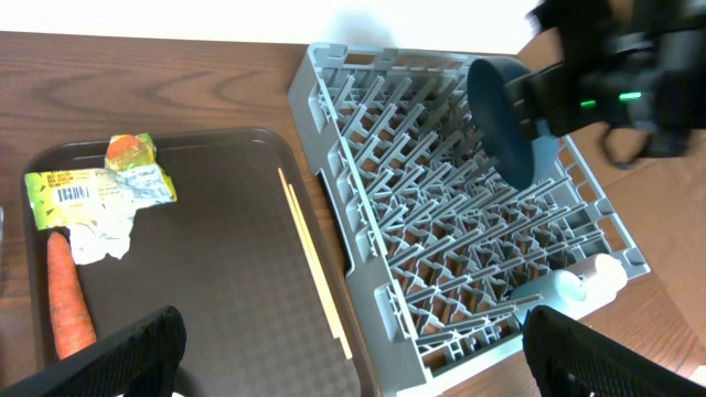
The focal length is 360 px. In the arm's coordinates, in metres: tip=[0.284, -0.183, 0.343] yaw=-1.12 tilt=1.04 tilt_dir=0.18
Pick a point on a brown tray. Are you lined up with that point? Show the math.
Brown tray: at (214, 259)
Spot straight below the gripper: (217, 382)
Gap right in the image ~ -0.027 m
Gap up in the image ~ 0.130 m
Image right, in the arm's axes = (cos(yaw), sin(yaw)) = (cos(-1.12), sin(-1.12)) = (0.436, -0.900)
Image up, in the arm's axes = (-sin(yaw), cos(yaw)) = (0.900, 0.436)
Move = gap right * image right + gap up * image up = -0.027 * (0.436, -0.900) + 0.130 * (0.900, 0.436) = (0.105, 0.081) m
Target = tip + move = (0.284, -0.183) + (0.105, 0.081) = (0.389, -0.102) m
Distance to move = sqrt(0.105**2 + 0.081**2) = 0.133 m
Lined up (within 0.02 m)? 0.133 >= 0.02, so no
